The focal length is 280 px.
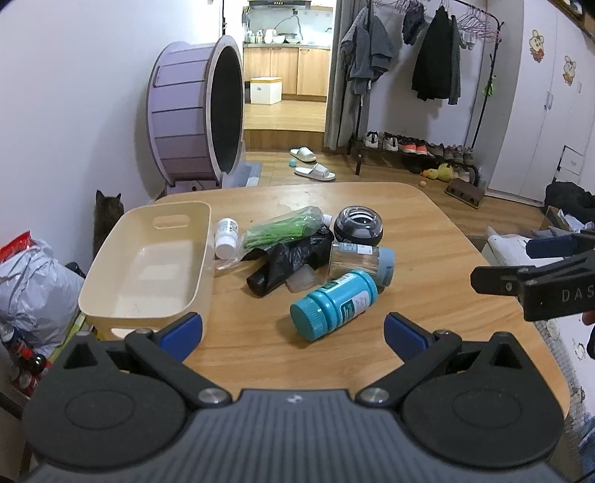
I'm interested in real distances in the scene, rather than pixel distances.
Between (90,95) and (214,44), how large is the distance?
56.1 centimetres

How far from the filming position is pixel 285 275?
340mm

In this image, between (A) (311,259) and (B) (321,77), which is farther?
(B) (321,77)

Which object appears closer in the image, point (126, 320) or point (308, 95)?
point (126, 320)

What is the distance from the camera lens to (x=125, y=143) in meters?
0.998

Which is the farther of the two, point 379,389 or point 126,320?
point 126,320

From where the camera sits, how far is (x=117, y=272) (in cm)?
31.5

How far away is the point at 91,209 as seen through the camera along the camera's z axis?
0.832m

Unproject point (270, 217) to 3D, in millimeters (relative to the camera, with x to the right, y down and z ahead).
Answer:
(-41, -56, 470)

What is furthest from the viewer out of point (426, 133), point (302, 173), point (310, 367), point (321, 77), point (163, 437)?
point (321, 77)

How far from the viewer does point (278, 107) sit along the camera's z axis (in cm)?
282.5

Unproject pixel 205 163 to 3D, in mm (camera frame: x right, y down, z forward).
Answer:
(-387, -379, 1131)

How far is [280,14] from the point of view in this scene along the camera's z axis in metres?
2.779

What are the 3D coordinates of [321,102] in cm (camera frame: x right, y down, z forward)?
(35.1, -188.2, 316.6)

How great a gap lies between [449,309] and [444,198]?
1.651m

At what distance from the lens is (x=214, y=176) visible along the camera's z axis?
47.62 inches

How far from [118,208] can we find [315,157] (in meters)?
1.466

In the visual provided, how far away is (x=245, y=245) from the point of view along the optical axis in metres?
0.362

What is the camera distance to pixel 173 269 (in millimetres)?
357

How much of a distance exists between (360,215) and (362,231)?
27mm

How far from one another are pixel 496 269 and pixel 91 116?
1165mm

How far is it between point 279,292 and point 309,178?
4.947 feet

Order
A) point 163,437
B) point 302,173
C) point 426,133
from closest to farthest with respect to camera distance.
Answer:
point 163,437 → point 302,173 → point 426,133
